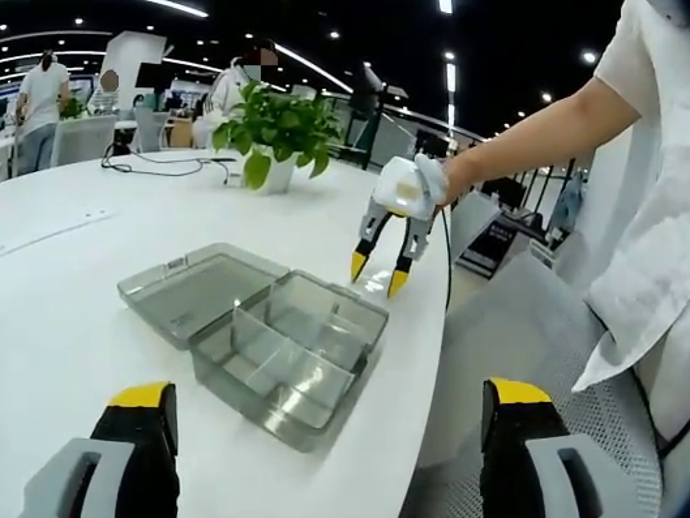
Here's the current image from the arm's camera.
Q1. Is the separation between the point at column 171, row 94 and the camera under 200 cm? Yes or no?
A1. no

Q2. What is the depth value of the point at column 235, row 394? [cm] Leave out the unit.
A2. 16.5

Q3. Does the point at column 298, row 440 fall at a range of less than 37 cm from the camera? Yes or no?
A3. yes

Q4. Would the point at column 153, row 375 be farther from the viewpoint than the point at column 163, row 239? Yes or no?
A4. no

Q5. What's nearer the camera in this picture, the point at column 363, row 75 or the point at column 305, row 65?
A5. point at column 363, row 75

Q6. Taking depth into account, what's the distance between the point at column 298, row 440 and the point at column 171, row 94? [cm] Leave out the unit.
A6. 536.4

